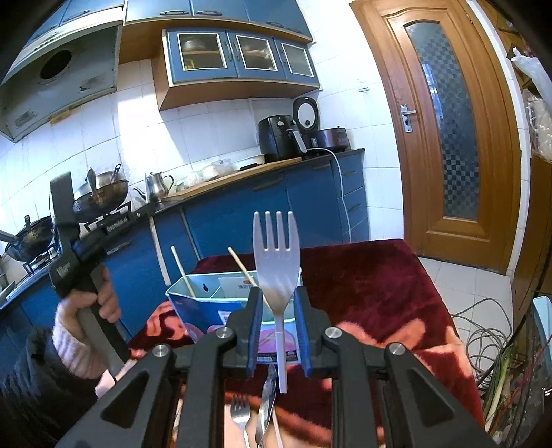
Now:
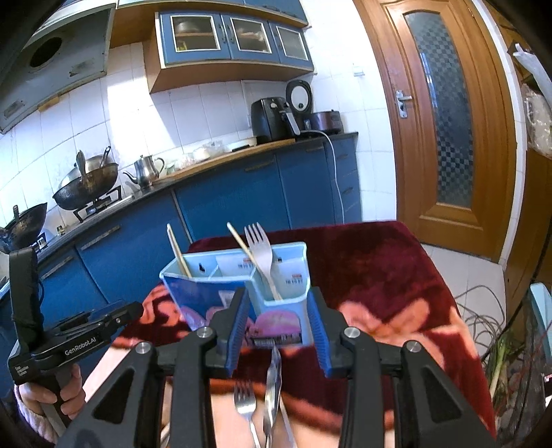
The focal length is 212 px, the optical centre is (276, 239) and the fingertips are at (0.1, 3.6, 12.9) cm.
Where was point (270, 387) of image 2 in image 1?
[264, 400]
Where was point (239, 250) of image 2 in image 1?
[240, 272]
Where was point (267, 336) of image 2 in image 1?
[264, 353]
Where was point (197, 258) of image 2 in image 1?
[201, 279]
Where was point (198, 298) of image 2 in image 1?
[200, 316]
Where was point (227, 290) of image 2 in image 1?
[226, 311]
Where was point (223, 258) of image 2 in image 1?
[224, 279]
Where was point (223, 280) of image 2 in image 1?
[224, 301]
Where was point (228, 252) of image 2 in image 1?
[230, 274]
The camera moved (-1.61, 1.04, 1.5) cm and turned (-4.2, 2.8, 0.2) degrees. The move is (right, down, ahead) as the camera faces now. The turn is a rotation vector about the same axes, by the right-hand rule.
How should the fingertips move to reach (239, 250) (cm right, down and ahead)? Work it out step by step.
Match in image 1: (240, 272)
Lens distortion: small
With the camera's turn undone = (240, 272) rotated by (4.2, -2.8, -0.2) degrees = (230, 257)
Shift in x = 230 - 239 = -9 px, too small to triangulate
Depth ≈ 27.1 cm
Right of the camera = (x - centre x) · depth / focal length = (239 - 276) · 27.1 / 212 = -4.7 cm
Down from the camera = (y - centre y) · depth / focal length = (250 - 239) · 27.1 / 212 = 1.4 cm
From the fingertips = (right, down, depth) - fingertips = (-4.7, 1.4, 27.1) - (0.1, 3.6, 12.9) = (-4.8, -2.2, 14.2) cm
Is that point where the fingertips would close? no
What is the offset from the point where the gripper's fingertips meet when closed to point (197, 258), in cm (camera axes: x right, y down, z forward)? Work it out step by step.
Match in image 1: (201, 279)
Lens distortion: small
With the camera's turn undone = (201, 279) rotated by (4.2, -2.8, -0.2) degrees = (190, 264)
Shift in x = 190 - 197 = -7 px, too small to triangulate
Depth ≈ 29.3 cm
Right of the camera ≈ -11.5 cm
Down from the camera ≈ 2.9 cm
From the fingertips = (right, down, depth) - fingertips = (-11.5, 2.9, 29.3) - (0.1, 3.6, 12.9) = (-11.6, -0.7, 16.4) cm
Is that point where the fingertips would close? no
